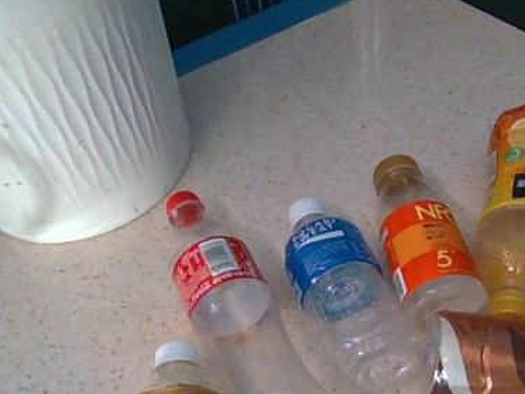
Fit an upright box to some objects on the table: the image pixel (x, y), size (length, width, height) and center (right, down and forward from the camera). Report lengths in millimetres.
1. clear plastic bottle: [433, 270]; [164, 55, 60]; [116, 35, 410] mm

